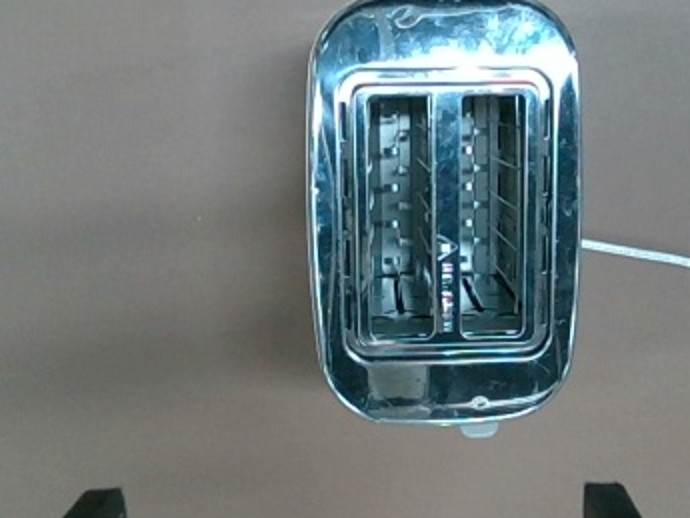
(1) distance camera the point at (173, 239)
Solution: ~0.625 metres.
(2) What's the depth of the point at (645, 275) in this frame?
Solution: ~0.616 metres.
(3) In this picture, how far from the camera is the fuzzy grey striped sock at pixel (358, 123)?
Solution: No fuzzy grey striped sock in view.
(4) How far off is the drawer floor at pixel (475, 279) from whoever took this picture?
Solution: Not in this picture.
